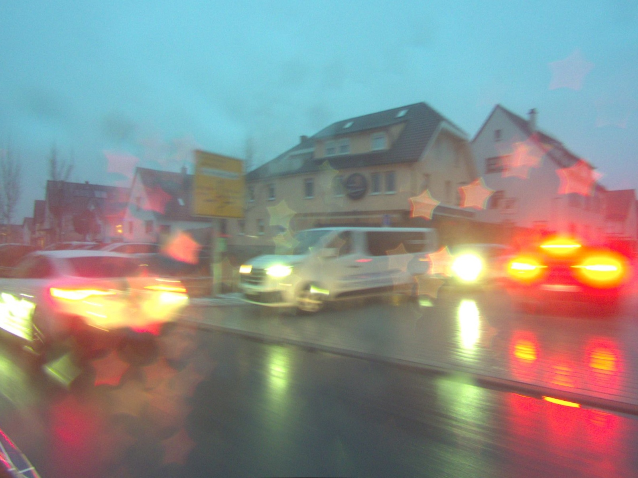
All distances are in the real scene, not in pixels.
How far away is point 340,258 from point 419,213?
43.9 feet

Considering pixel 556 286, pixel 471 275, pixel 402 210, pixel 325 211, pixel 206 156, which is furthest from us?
pixel 325 211

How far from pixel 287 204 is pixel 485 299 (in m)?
20.5

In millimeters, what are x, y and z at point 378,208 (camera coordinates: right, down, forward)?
(3228, -1617, 21635)

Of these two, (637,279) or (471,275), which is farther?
(471,275)

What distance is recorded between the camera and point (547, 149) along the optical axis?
32117 mm

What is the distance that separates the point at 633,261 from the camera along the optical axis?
7462 mm

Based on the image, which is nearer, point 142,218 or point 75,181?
point 75,181

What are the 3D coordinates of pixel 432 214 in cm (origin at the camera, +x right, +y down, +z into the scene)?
(739, -155, 2617)

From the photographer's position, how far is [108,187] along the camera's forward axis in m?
77.5

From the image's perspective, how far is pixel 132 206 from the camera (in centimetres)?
4164

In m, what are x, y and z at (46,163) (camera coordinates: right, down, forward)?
(-11.38, -3.08, 16.32)

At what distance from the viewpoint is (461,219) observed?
25.1 meters

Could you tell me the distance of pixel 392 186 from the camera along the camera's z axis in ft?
94.1

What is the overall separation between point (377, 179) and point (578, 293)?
72.0ft

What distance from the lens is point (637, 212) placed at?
235 feet

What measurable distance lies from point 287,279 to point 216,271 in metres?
6.09

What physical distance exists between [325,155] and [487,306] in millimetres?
21455

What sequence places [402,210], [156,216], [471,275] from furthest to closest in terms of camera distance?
1. [156,216]
2. [402,210]
3. [471,275]

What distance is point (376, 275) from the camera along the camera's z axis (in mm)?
9662

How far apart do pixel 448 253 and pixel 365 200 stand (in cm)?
1316

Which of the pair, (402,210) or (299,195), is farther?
(299,195)

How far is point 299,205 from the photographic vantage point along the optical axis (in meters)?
28.7
